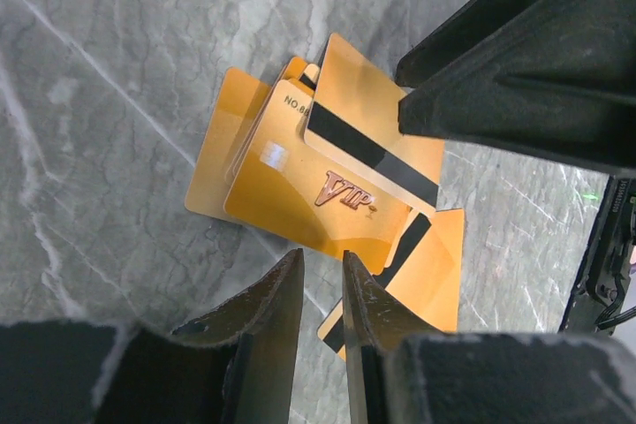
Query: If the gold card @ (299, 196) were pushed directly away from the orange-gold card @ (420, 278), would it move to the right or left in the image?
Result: left
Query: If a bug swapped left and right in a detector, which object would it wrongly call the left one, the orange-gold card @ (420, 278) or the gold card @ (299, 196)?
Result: the orange-gold card
